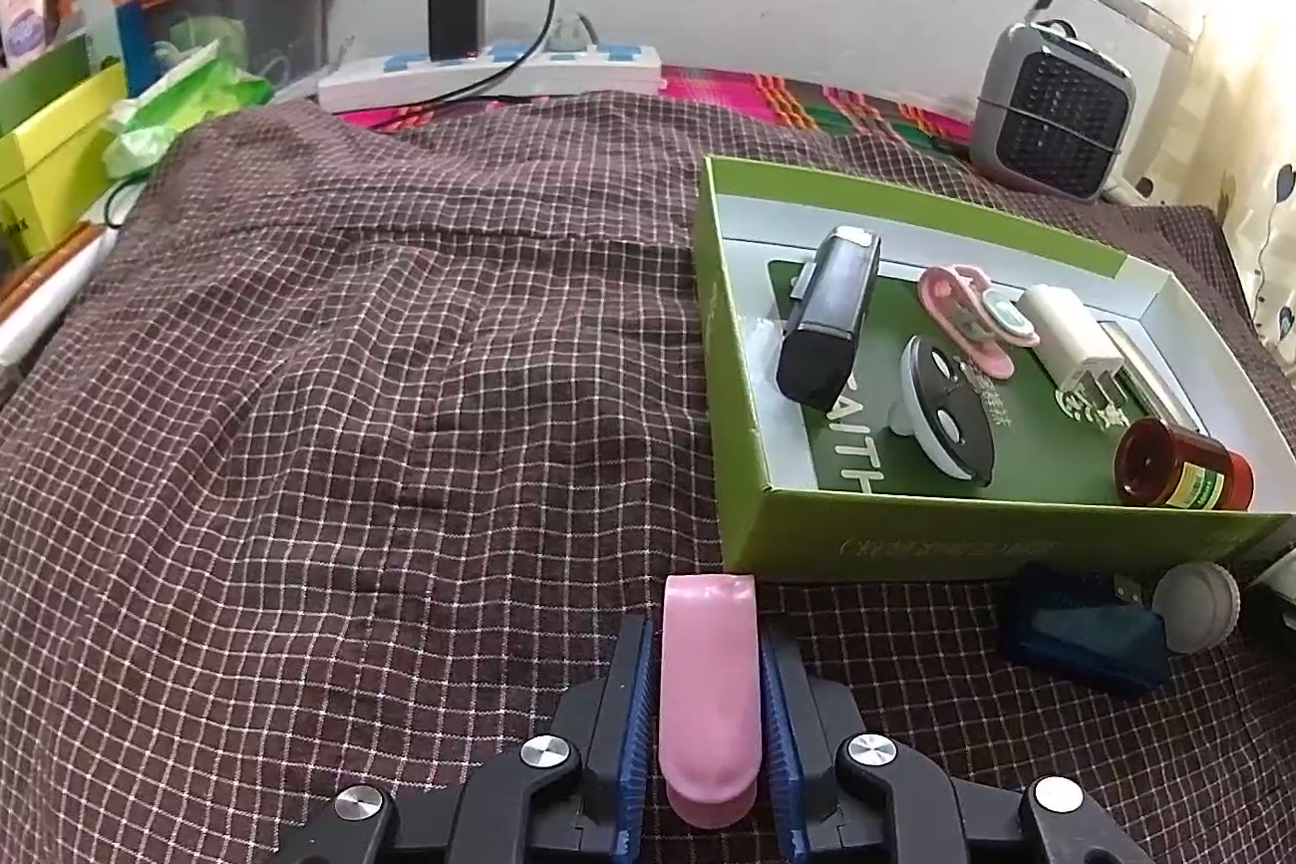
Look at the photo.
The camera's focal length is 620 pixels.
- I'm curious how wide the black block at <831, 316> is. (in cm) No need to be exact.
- 2 centimeters
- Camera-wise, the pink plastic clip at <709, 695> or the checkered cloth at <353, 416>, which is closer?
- The pink plastic clip
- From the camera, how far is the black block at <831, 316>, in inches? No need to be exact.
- 6 inches
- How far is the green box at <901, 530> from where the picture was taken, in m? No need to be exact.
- 0.12 meters
